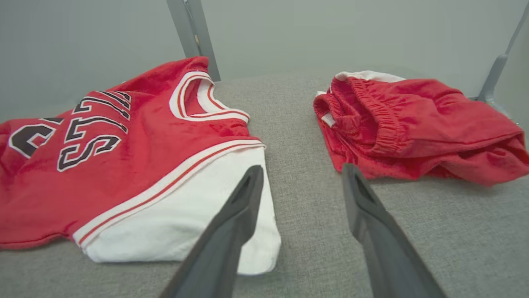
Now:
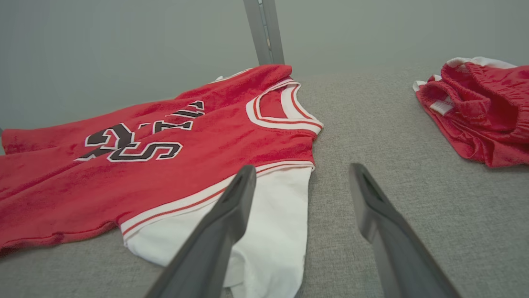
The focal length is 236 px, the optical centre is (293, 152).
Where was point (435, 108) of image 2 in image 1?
[325, 120]
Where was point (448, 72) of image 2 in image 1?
[338, 85]
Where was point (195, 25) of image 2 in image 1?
[112, 19]
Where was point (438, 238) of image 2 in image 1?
[293, 256]
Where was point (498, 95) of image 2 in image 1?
[368, 111]
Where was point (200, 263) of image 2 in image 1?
on the gripper
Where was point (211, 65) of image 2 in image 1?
[134, 63]
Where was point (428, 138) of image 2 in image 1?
[312, 150]
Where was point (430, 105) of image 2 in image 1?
[322, 117]
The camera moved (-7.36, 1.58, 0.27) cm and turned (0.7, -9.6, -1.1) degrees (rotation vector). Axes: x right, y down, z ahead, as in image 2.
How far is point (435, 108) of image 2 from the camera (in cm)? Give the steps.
Same point in image 1: (325, 120)
Lens distortion: small
Without the rotation = (325, 120) rotated by (-0.7, 9.6, 1.1) degrees = (367, 123)
Disparity in x = 367 - 435 = -68 px
Pixels from centre = 367 - 293 = 74 px
Depth = (focal length * move right - pixels from centre * move ahead) / disparity = (236 * (-7.36) - 74 * 0.27) / (-68) = (-1736.96 - 19.98) / (-68) = -1756.94 / (-68) = 25.8 cm
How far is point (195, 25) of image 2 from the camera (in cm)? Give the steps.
Same point in image 1: (112, 19)
Lens distortion: too large to triangulate
Depth by eye: about 61.3 cm
